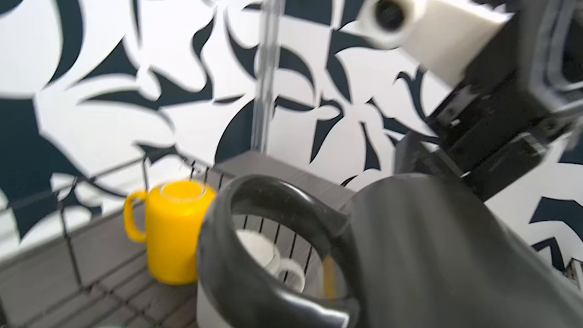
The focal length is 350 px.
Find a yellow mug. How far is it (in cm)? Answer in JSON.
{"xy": [178, 202], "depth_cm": 40.4}
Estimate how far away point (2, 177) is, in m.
0.465
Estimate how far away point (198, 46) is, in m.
0.684
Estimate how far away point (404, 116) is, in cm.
73.9
